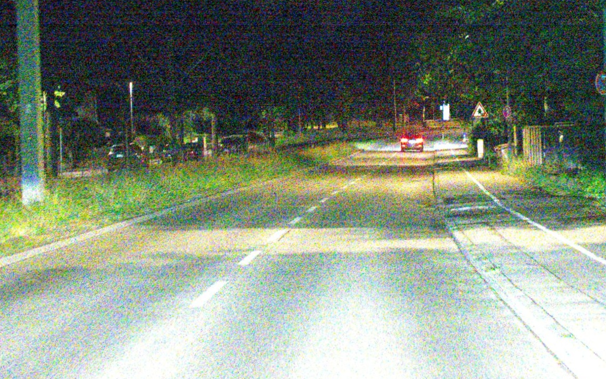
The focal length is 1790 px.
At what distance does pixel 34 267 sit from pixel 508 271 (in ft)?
19.3

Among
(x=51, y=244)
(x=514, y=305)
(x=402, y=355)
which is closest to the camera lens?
(x=402, y=355)

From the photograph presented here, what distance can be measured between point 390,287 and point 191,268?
3.99 m

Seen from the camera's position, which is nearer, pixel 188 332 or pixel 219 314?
pixel 188 332

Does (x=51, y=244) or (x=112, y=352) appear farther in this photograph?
(x=51, y=244)

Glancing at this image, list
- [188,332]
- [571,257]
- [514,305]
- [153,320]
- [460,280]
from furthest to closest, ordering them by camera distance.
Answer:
1. [571,257]
2. [460,280]
3. [514,305]
4. [153,320]
5. [188,332]

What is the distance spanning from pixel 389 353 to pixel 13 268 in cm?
940

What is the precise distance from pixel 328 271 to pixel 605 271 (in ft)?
11.3

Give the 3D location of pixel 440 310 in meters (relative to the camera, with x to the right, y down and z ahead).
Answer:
(1.24, 1.08, 16.16)

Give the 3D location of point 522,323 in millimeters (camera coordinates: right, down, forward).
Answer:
(1848, 1120, 15065)

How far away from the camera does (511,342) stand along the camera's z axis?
44.2 feet

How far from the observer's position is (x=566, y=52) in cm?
3231

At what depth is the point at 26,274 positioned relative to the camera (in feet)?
67.5

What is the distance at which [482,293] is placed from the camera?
18070mm

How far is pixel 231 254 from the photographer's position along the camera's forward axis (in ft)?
78.0

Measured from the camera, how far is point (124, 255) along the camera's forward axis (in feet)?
77.8

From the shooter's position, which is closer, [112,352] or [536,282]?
[112,352]

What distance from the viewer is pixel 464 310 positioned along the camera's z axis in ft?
53.2

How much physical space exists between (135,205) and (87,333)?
72.7 feet

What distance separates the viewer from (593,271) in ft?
62.8

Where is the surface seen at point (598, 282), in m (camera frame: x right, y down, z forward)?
(2.89, 0.90, 17.46)

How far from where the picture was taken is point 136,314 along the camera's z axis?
1585 centimetres

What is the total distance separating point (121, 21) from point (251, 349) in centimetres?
6658
